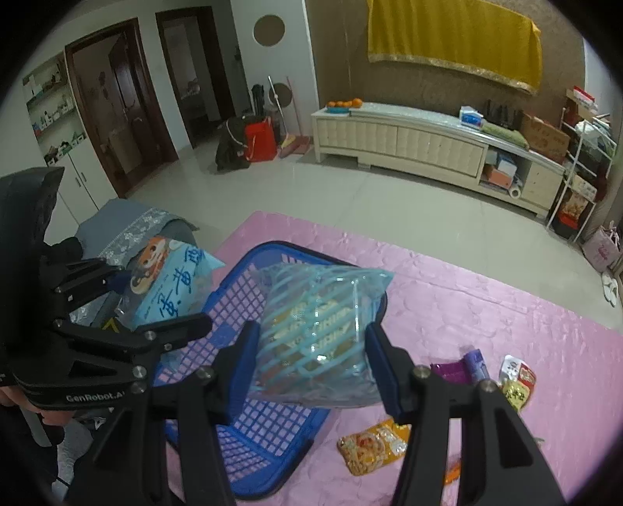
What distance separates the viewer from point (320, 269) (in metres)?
0.13

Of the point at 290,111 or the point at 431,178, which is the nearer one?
the point at 431,178

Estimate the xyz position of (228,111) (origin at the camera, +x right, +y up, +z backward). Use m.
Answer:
(-1.252, 2.286, -2.871)

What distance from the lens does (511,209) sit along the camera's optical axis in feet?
3.67

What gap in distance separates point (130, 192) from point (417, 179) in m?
2.88

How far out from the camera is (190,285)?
5.16 inches

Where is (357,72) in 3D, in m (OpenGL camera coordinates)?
(0.325, 1.404, -1.304)

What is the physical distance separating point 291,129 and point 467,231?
1.64m

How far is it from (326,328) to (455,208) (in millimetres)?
1383

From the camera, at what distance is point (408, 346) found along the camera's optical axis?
0.32 metres

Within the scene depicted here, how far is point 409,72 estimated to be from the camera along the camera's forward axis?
1132 mm

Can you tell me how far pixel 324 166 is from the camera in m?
1.60

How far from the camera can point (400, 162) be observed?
1.36 metres

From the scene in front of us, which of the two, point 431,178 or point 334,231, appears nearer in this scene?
point 334,231

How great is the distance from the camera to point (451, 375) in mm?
259

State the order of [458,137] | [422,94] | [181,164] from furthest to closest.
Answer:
1. [181,164]
2. [422,94]
3. [458,137]

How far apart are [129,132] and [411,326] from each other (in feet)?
13.02
